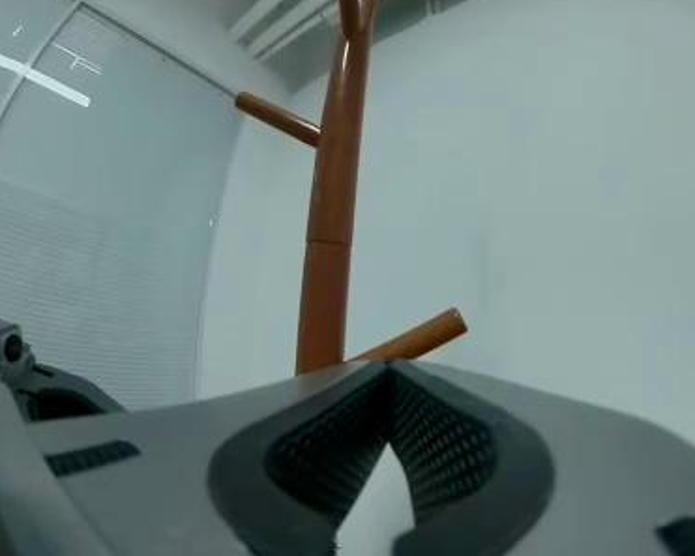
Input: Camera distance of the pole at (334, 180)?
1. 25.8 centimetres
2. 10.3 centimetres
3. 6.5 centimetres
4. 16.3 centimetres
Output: 4
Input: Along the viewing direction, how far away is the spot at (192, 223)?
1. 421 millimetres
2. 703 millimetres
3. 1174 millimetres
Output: 3
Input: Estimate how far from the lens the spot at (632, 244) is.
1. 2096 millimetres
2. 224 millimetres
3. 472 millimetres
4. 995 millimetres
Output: 3
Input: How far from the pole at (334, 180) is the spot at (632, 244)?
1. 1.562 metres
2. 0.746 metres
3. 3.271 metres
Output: 2
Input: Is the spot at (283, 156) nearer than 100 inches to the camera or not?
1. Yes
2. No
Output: 1
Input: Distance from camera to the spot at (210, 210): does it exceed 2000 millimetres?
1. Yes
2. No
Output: 2
